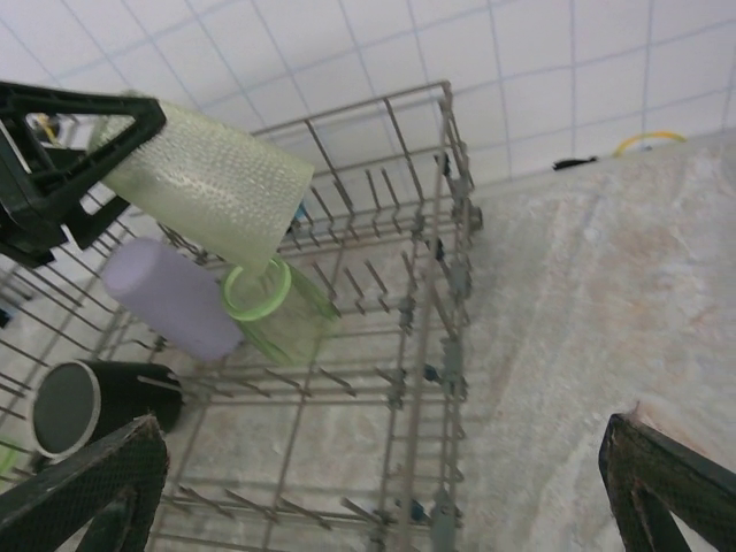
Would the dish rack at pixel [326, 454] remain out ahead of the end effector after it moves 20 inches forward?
Nope
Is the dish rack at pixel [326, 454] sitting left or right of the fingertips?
Left
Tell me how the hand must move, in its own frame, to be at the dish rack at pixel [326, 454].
Left: 1.8 inches, then down: 9.6 inches, then forward: 8.6 inches
